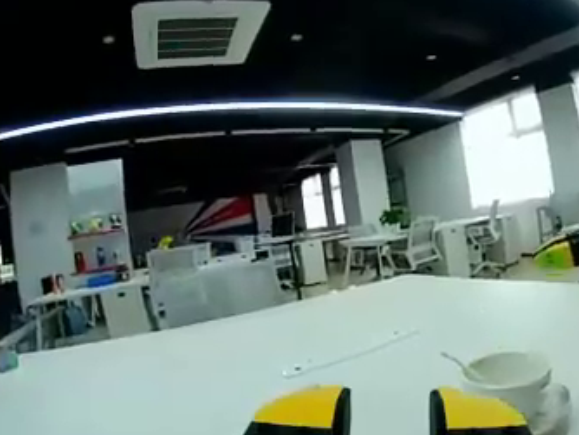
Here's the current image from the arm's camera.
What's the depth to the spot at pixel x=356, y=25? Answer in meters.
Somewhere near 2.841 meters.
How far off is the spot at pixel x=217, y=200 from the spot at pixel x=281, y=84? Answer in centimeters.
251.5 centimeters or so.
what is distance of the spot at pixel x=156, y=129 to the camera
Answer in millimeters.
I'd estimate 4869 millimeters.
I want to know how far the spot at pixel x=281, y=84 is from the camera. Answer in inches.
Looks like 153.9 inches.
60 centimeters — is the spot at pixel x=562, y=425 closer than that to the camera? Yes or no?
Yes.
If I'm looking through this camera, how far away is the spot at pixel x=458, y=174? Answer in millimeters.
The depth is 5607 millimeters.
